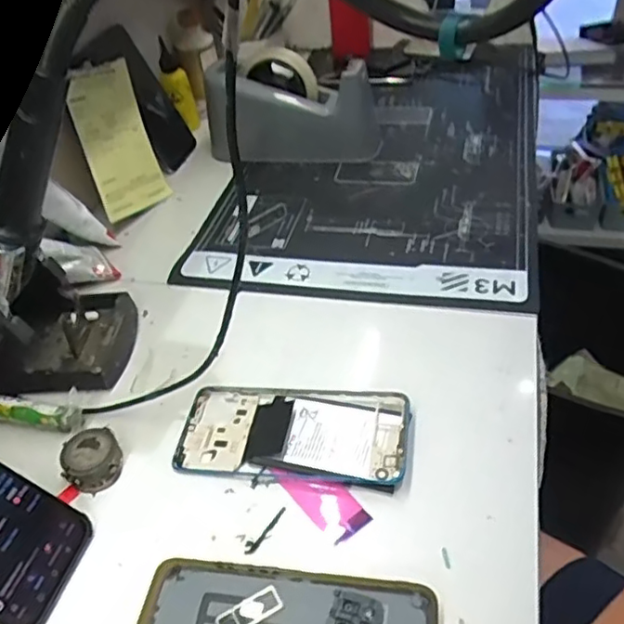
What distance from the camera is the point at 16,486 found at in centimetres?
38.7

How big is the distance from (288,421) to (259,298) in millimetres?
158

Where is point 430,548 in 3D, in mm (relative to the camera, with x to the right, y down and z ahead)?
(72, 144, 379)

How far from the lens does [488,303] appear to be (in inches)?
20.88

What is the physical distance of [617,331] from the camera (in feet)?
3.39

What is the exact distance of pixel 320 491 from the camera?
41.4 centimetres

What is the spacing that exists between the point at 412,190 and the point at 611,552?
885mm

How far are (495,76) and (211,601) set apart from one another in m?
0.79

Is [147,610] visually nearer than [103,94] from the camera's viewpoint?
Yes

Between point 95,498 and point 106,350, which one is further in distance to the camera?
point 106,350

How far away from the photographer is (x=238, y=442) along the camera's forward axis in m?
0.45

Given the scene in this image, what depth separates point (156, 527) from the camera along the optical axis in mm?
408

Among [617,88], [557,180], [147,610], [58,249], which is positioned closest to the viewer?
[147,610]

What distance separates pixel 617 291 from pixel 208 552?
837 mm

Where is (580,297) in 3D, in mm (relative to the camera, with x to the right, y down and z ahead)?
(446, -24, 1033)

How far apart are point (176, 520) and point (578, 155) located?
1.37 meters

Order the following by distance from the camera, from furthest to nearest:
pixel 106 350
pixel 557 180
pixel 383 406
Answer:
pixel 557 180 → pixel 106 350 → pixel 383 406

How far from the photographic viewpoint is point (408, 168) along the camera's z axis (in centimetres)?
71.8

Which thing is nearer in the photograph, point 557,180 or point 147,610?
point 147,610

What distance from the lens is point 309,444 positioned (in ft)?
1.44

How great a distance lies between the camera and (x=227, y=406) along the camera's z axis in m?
0.48

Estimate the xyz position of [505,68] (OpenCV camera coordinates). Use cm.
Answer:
(27.8, -35.0, 89.4)

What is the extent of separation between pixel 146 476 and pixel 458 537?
0.703 ft
